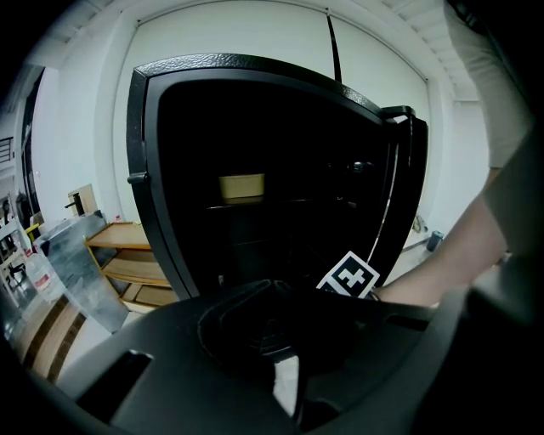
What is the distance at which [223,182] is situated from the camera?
24.9 cm

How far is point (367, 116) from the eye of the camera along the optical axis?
12.9cm

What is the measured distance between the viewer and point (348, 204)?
27.3 cm

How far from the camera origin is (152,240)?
0.339ft

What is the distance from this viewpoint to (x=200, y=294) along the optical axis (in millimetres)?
145

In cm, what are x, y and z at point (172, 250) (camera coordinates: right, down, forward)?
(-10.3, 3.4, 11.2)

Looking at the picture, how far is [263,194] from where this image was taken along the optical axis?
28.5 centimetres

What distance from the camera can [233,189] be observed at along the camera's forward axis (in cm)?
25.8

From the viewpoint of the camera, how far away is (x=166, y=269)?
4.68 inches

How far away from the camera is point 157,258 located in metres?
0.112

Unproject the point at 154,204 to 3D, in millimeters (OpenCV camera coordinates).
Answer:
(-106, -12, 92)
